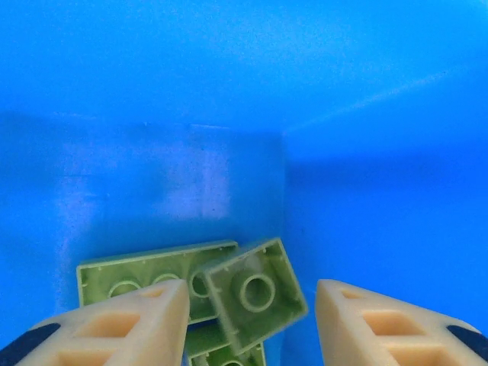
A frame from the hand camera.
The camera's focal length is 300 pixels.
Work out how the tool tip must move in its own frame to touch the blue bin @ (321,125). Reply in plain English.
You'd move 2.9 cm right, 4.0 cm up and 5.4 cm forward.
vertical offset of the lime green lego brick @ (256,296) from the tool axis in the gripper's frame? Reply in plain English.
Move 2.2 cm down.
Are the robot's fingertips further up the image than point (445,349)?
Yes.
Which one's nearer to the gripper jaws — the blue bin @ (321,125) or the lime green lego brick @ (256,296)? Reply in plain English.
Nearer: the lime green lego brick
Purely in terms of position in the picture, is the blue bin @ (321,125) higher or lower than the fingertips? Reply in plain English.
The blue bin @ (321,125) is higher in the picture.
